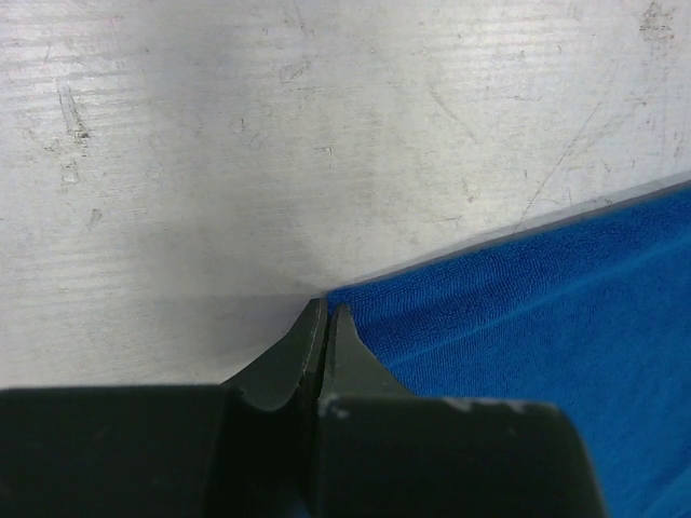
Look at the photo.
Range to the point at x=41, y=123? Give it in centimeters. About 10.5 cm
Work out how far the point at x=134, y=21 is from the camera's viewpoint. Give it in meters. About 0.103 m
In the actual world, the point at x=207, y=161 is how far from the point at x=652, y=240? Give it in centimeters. About 18.2 cm
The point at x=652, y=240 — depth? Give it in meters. About 0.179 m
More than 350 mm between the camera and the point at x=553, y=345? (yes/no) No
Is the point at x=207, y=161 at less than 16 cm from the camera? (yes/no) Yes
